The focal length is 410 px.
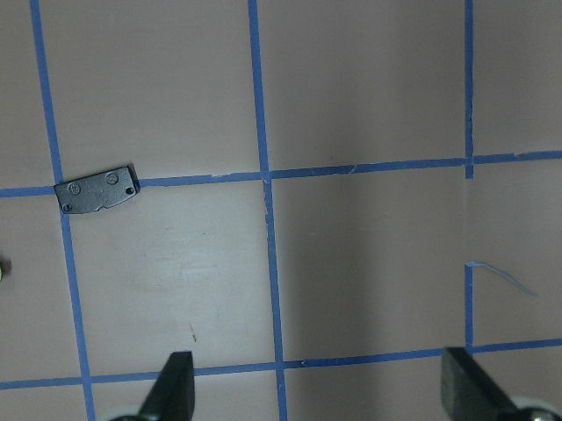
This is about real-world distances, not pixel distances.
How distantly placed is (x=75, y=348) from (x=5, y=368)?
0.302 feet

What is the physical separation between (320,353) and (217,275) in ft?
0.54

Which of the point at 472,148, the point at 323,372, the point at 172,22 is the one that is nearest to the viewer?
the point at 172,22

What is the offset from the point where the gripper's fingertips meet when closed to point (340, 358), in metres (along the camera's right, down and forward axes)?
(0.059, 0.127, 0.352)

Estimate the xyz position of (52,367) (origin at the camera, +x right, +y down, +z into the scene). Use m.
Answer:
(-0.286, 0.192, 0.502)

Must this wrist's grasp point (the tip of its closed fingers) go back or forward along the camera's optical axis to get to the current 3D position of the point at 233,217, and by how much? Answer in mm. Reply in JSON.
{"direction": "forward", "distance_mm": 324}

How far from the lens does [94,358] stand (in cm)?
50.2

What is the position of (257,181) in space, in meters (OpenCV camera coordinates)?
(-0.030, -0.036, 0.480)

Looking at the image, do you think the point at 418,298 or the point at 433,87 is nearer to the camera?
the point at 433,87

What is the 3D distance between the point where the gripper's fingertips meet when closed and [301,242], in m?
0.33

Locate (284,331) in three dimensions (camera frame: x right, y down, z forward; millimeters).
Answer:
(1, 148, 505)

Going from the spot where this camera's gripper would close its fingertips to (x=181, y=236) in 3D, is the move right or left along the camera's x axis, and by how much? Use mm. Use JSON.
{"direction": "left", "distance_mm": 134}

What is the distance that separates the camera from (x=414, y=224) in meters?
0.49

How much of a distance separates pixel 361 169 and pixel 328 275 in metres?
0.13

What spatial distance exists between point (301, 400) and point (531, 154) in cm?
41.4

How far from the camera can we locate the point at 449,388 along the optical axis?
13.9 centimetres

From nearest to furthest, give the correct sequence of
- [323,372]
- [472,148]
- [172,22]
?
[172,22] → [472,148] → [323,372]

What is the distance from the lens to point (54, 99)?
460 mm

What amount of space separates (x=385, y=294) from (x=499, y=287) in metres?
0.14

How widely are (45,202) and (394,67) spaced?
1.424ft

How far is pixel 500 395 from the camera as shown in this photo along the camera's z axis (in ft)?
0.37

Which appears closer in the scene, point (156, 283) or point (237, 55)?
point (237, 55)

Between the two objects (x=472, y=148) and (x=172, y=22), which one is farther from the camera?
(x=472, y=148)

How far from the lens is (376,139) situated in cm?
47.8

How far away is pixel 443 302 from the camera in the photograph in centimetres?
50.7

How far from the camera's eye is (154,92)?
462 millimetres

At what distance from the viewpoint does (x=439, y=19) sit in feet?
1.51
